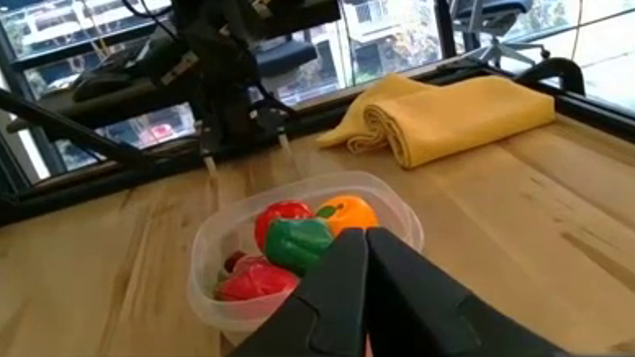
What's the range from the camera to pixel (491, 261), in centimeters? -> Roughly 39.2 cm.
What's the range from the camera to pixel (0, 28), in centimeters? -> Roughly 335.4 cm.
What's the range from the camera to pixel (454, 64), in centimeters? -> Roughly 84.7 cm.
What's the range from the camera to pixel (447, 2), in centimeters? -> Roughly 288.4 cm.
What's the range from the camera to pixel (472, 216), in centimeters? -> Roughly 45.6 cm.
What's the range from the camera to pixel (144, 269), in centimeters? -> Roughly 51.6 cm.
